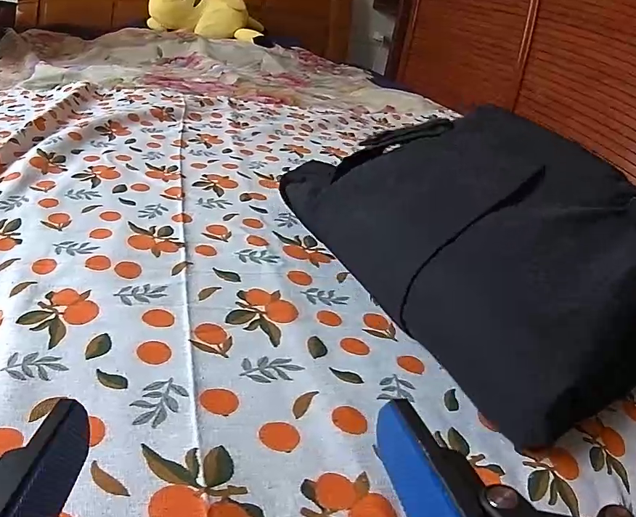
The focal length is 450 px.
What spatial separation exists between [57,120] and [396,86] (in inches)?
49.96

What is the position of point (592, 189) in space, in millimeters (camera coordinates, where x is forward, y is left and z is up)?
(239, -174, 45)

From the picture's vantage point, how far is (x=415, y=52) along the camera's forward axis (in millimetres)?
1647

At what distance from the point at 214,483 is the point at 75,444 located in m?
0.096

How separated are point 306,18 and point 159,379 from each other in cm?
205.9

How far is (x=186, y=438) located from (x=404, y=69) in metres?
1.827

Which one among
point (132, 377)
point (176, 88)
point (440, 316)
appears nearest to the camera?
point (132, 377)

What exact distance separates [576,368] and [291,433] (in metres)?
0.157

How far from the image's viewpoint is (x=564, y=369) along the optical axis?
209 mm

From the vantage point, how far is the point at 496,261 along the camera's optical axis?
0.252m

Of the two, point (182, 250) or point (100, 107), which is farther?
point (100, 107)

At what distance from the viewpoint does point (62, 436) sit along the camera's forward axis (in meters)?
0.085

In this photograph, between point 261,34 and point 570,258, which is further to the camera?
point 261,34

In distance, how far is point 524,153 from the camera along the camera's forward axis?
281 millimetres

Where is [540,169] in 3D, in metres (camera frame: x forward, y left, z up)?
(0.265, -0.149, 0.059)

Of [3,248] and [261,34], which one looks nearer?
[3,248]

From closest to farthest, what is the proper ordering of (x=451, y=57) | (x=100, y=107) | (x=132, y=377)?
(x=132, y=377) → (x=100, y=107) → (x=451, y=57)

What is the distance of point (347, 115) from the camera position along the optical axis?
3.066ft

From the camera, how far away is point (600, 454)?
232mm

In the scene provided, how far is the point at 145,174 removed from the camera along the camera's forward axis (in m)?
0.467

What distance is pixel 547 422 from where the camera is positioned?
214 millimetres

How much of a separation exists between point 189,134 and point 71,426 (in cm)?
59.1

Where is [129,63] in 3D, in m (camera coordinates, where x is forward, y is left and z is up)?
(1.156, 0.532, 0.595)
